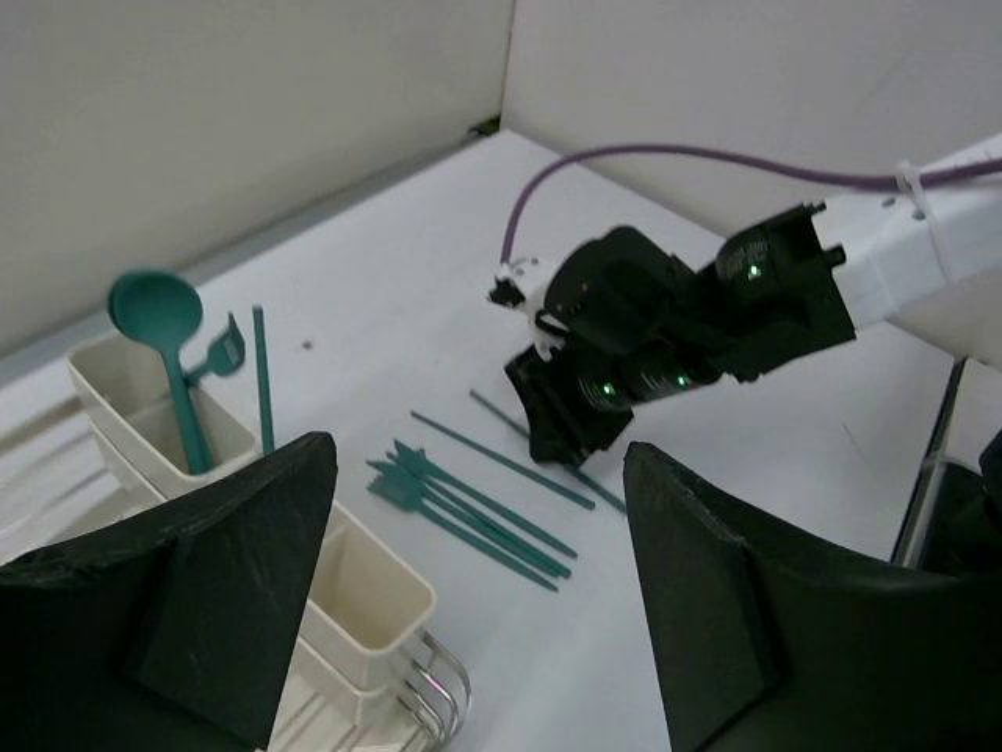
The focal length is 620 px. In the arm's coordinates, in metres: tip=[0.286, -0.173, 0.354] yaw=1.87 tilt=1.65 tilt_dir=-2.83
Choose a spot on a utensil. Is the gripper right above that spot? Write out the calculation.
Utensil: pixel (158, 309)
Where the gripper would land: below the image
Gap right in the image ≈ -0.166 m
Gap up in the image ≈ 0.159 m
Image right, in the arm's axes = (cos(yaw), sin(yaw)) = (cos(1.87), sin(1.87)) = (-0.295, 0.956)
Image up, in the arm's axes = (-sin(yaw), cos(yaw)) = (-0.956, -0.295)
Move = gap right · image right + gap up · image up = -0.166 · (-0.295, 0.956) + 0.159 · (-0.956, -0.295) = (-0.103, -0.206) m
Target = tip + move = (0.286, -0.173) + (-0.103, -0.206) = (0.183, -0.379) m
Distance to move = √((-0.103)² + (-0.206)²) = 0.230 m
Lined up (within 0.02 m)? 0.230 ≥ 0.02, so no
